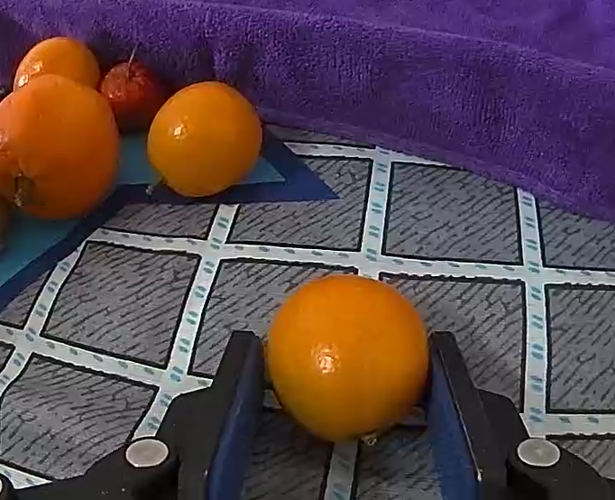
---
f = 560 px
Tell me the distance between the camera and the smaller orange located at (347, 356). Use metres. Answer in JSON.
{"result_m": 0.101}
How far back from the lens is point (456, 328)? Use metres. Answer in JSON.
{"result_m": 0.129}
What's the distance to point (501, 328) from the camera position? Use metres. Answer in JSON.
{"result_m": 0.127}
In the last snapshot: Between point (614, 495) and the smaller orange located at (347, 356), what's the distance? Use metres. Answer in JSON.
{"result_m": 0.053}
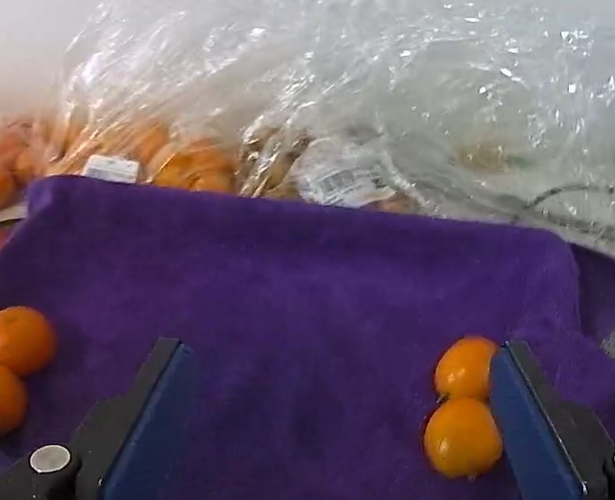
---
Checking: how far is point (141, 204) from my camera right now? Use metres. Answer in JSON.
{"result_m": 0.352}
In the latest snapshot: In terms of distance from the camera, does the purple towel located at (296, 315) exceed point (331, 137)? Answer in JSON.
{"result": false}
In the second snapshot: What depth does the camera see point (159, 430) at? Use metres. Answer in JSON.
{"result_m": 0.089}
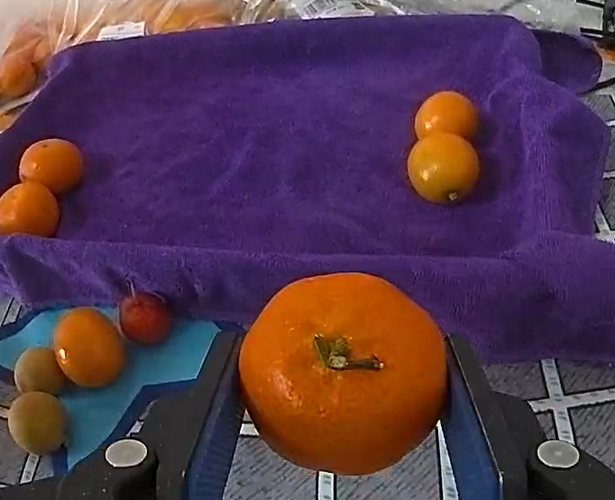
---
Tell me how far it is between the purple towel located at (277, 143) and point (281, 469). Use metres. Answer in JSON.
{"result_m": 0.187}
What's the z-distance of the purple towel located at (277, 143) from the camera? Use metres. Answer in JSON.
{"result_m": 0.315}
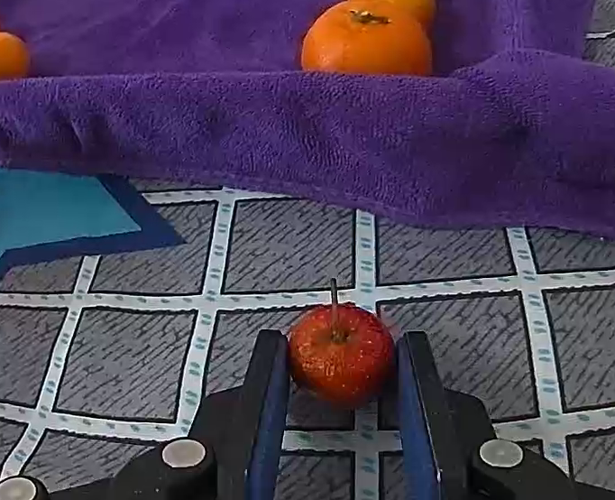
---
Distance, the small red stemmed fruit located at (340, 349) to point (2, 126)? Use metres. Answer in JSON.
{"result_m": 0.154}
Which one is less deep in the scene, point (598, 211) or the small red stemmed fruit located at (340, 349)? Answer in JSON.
{"result": "small red stemmed fruit located at (340, 349)"}
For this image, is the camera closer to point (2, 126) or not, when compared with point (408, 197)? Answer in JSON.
{"result": false}
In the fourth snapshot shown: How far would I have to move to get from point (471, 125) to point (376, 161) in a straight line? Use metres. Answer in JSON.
{"result_m": 0.028}
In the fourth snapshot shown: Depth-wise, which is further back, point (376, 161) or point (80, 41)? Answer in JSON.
{"result": "point (80, 41)"}
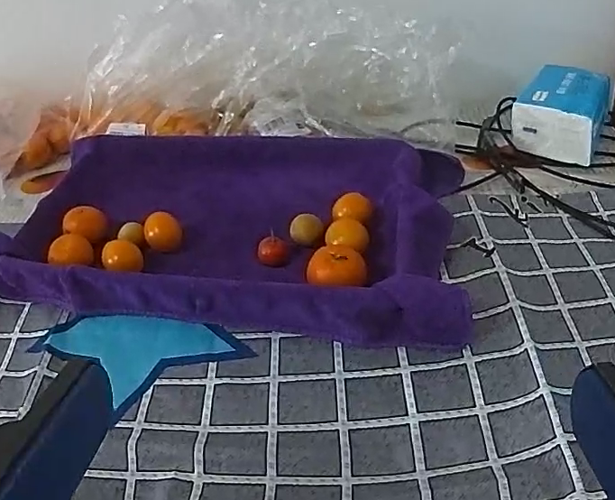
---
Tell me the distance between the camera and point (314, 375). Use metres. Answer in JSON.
{"result_m": 0.358}
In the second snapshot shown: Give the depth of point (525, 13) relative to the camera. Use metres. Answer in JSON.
{"result_m": 0.318}
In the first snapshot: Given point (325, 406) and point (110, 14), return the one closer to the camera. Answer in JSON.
{"result": "point (325, 406)"}
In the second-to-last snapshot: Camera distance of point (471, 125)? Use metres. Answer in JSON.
{"result_m": 0.134}
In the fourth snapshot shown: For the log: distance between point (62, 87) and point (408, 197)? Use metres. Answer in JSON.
{"result_m": 0.117}
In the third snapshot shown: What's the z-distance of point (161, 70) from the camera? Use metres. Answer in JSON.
{"result_m": 0.382}
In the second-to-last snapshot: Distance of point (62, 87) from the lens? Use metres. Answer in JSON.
{"result_m": 0.166}
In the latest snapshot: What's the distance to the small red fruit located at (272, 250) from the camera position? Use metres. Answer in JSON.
{"result_m": 0.431}
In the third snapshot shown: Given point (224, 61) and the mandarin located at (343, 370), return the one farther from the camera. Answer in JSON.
{"result": "point (224, 61)"}
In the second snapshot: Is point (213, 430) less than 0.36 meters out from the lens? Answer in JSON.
{"result": true}
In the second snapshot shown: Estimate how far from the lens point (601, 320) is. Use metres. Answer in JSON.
{"result_m": 0.278}
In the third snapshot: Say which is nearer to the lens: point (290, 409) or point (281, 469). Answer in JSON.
{"result": "point (290, 409)"}
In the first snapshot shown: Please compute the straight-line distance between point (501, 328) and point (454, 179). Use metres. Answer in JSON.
{"result_m": 0.049}
